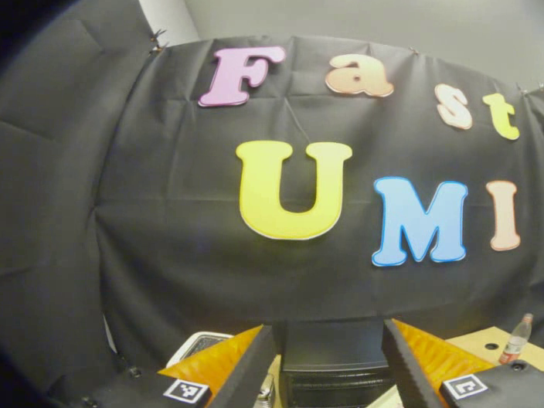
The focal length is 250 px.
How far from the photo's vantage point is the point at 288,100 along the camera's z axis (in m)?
0.80

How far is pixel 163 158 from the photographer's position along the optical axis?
791mm

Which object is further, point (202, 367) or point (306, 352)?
point (306, 352)

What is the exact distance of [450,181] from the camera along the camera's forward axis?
0.72 meters

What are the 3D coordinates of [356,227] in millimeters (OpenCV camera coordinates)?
(260, 83, 728)

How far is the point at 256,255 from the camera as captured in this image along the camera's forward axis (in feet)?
2.38

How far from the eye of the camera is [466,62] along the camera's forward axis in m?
0.76

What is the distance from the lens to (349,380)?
16.90 inches

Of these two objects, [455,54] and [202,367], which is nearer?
[202,367]

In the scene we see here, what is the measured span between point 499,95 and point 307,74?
0.97m

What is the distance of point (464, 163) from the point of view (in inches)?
28.23

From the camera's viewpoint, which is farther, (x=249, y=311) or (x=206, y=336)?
(x=249, y=311)

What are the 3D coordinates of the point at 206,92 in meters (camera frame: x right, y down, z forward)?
(-0.266, -0.474, 0.830)

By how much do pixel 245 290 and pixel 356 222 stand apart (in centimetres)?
41.9

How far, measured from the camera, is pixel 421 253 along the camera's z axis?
69.4 cm

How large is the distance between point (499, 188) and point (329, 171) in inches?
28.75

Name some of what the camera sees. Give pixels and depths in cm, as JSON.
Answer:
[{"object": "oven", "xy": [333, 366], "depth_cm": 36.1}]

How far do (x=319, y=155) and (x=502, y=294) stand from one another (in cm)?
98.8
